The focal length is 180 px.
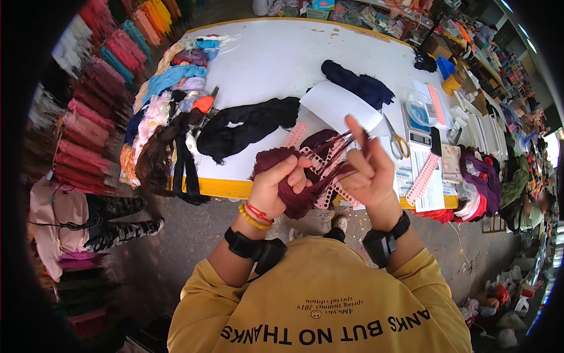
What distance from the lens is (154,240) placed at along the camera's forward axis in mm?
1036

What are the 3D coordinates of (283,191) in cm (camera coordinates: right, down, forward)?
(-2.0, 1.5, 26.6)

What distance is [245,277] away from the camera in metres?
0.270

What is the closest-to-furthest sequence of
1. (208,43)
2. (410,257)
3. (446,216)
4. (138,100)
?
(410,257) → (138,100) → (208,43) → (446,216)

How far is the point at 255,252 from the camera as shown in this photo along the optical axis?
0.277 meters

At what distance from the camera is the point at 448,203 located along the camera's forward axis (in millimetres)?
673

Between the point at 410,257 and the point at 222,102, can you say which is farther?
the point at 222,102

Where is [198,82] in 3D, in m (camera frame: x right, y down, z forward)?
(-0.445, -0.447, 0.646)

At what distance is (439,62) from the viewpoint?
85.3 cm

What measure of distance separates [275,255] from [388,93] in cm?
83.7

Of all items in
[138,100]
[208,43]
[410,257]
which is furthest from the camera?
[208,43]

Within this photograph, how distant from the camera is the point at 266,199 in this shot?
254 mm

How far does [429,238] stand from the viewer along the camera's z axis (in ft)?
4.395

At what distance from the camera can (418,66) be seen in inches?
32.30

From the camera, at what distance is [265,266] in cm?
27.6

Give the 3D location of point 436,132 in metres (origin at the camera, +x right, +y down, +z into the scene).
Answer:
(0.745, -0.257, 0.729)

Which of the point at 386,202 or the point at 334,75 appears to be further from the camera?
the point at 334,75

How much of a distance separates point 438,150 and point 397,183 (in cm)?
36.7

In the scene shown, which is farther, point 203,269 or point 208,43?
point 208,43

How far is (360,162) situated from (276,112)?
0.492m

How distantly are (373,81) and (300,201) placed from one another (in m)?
0.725

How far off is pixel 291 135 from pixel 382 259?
0.536 metres

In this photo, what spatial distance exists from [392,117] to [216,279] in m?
0.887
